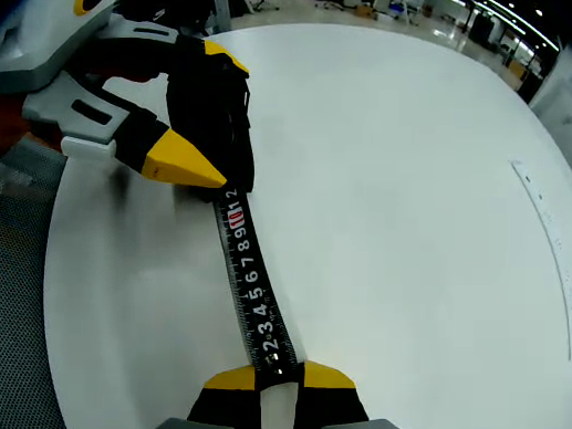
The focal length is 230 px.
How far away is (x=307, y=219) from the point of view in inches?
6.03

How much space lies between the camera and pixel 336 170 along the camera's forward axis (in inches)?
6.82

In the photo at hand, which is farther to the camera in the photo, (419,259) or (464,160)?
(464,160)

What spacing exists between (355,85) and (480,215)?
192 mm

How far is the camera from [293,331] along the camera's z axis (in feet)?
0.396

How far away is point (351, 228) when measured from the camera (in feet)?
0.496

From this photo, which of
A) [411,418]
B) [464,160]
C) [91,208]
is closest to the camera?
[411,418]

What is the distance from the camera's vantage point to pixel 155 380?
0.101 meters

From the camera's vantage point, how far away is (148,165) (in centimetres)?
10.1

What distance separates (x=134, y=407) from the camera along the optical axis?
0.291 ft

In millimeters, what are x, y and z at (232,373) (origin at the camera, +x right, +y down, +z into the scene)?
(-23, 67, 82)

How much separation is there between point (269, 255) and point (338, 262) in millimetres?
43

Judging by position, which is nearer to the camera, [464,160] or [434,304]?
[434,304]

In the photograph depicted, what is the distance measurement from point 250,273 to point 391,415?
12.6 centimetres

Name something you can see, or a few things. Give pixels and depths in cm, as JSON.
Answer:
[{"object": "case", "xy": [207, 105], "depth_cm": 12.3}]

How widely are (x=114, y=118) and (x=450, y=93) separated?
41.5 cm

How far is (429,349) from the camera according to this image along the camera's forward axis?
11.3cm

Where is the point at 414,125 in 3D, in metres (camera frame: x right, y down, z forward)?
(0.134, -0.099, 0.210)
